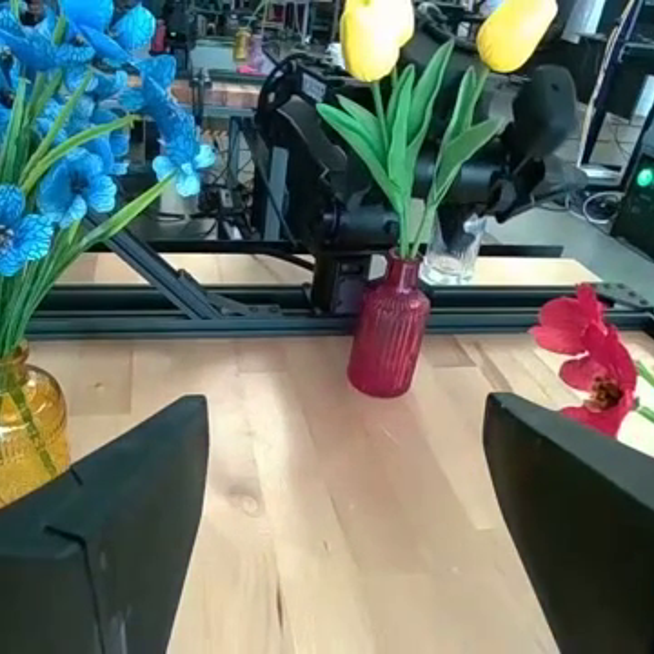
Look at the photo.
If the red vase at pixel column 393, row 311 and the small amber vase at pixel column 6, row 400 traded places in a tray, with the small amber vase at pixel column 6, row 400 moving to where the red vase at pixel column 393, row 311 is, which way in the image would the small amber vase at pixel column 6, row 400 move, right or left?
Right
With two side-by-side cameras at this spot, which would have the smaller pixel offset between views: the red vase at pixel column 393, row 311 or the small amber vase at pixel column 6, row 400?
The red vase
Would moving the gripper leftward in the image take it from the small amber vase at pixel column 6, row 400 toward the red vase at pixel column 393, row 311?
No
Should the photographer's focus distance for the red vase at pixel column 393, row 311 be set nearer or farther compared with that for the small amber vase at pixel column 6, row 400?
Farther
